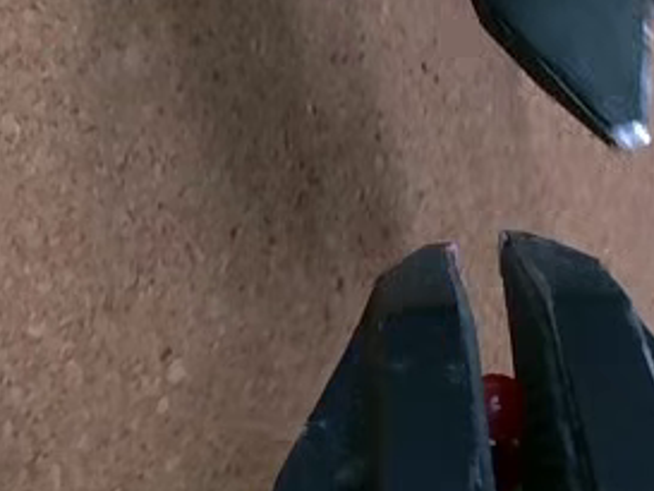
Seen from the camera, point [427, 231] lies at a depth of 22.7 cm.
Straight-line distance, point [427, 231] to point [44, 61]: 9.5 cm.
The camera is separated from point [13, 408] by 16.2 cm.
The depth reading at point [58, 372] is 16.8 cm.
